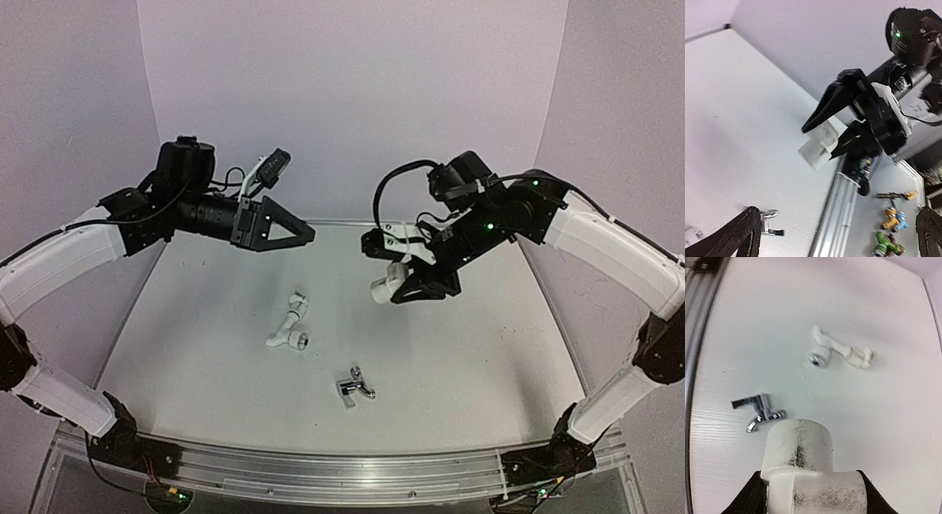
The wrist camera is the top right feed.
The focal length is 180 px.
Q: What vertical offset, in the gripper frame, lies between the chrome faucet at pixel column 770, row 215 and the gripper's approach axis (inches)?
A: down: 10.4 inches
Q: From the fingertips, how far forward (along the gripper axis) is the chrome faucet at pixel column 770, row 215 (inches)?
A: 7.2 inches
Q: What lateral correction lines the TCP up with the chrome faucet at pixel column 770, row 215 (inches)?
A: left: 6.5 inches
